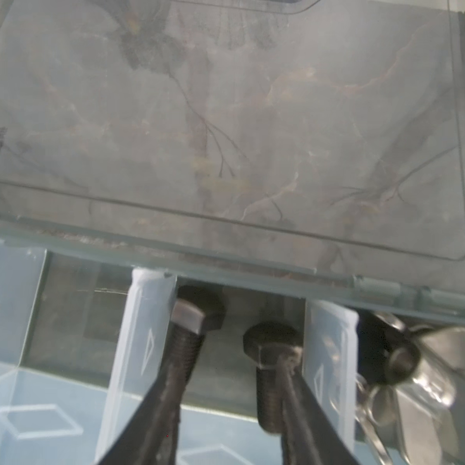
Going to the black nut located at (199, 310) after the black screw located at (284, 341), would the gripper head right or left?
left
Taking x as the pixel column, increasing rightward, which object would argmax over x return: the black screw located at (284, 341) or the black nut located at (199, 310)?
the black screw
